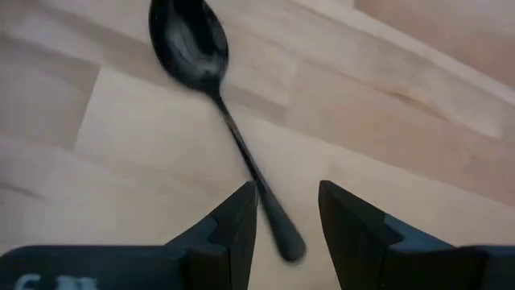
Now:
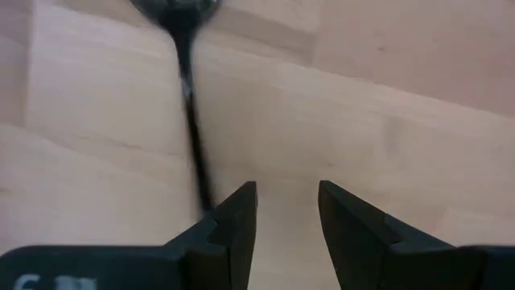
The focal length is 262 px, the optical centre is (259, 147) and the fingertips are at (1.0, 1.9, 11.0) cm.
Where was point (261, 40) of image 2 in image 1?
[251, 106]
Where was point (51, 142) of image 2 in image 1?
[90, 163]
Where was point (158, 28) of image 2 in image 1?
[194, 92]
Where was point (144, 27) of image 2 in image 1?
[179, 92]
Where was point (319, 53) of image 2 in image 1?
[289, 118]
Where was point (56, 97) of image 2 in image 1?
[103, 130]
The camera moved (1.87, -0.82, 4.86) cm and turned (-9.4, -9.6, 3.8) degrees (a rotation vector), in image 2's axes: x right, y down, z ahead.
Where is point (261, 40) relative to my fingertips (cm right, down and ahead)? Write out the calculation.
Match in image 1: (251, 106)
Lens distortion: small
Without the rotation = (251, 106) rotated by (9.4, 9.6, -3.8) degrees = (291, 59)
Disparity in x = 291 - 261 = 30 px
Pixels from centre = 291 - 259 = 32 px
Depth = (focal length * move right - pixels from centre * move ahead) / disparity = (262 * 1.87 - 32 * 4.86) / 30 = (489.94 - 155.52) / 30 = 334.42 / 30 = 11.1 cm
Right of the camera = (x - centre x) * depth / focal length = (261 - 259) * 11.1 / 262 = 0.1 cm
Down from the camera = (y - centre y) * depth / focal length = (40 - 147) * 11.1 / 262 = -4.5 cm
From the fingertips = (right, down, depth) - fingertips = (0.1, -4.5, 11.1) - (1.0, 1.9, 11.0) = (-0.9, -6.4, 0.1) cm
Between the fingers? no
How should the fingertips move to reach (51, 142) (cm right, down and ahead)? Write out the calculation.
Match in image 1: (90, 163)
Lens distortion: small
Without the rotation = (90, 163) rotated by (9.4, 9.6, -3.8) degrees = (146, 129)
Disparity in x = 146 - 51 = 95 px
Pixels from centre = 146 - 259 = -113 px
Depth = (focal length * move right - pixels from centre * move ahead) / disparity = (262 * 1.87 - (-113) * 4.86) / 95 = (489.94 - (-549.18)) / 95 = 1039.12 / 95 = 10.9 cm
Right of the camera = (x - centre x) * depth / focal length = (51 - 259) * 10.9 / 262 = -8.7 cm
Down from the camera = (y - centre y) * depth / focal length = (142 - 147) * 10.9 / 262 = -0.2 cm
From the fingertips = (right, down, depth) - fingertips = (-8.7, -0.2, 10.9) - (1.0, 1.9, 11.0) = (-9.7, -2.1, -0.1) cm
Between the fingers? no
